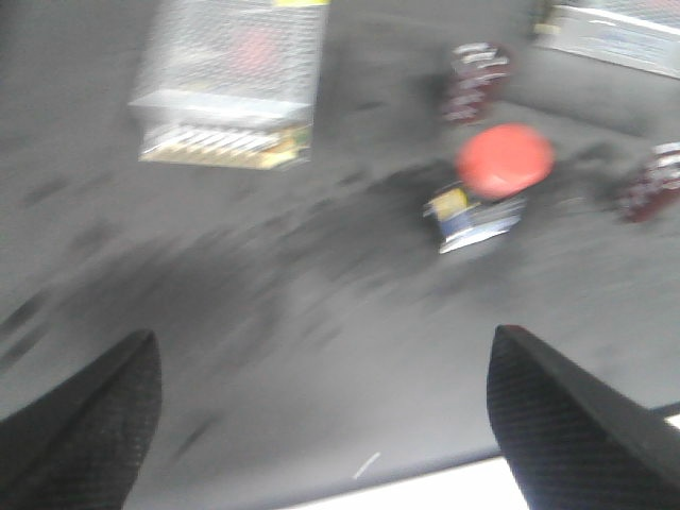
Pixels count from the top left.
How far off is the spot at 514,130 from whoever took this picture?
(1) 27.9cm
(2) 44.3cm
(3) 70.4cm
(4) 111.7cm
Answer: (1)
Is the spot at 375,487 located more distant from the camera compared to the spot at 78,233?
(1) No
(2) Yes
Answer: (1)
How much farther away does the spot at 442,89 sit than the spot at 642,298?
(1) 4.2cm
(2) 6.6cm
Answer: (2)
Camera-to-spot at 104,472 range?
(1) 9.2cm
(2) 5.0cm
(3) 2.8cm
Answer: (1)
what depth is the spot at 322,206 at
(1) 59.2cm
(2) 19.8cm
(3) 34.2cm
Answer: (3)
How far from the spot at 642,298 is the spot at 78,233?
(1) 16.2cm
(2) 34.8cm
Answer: (2)
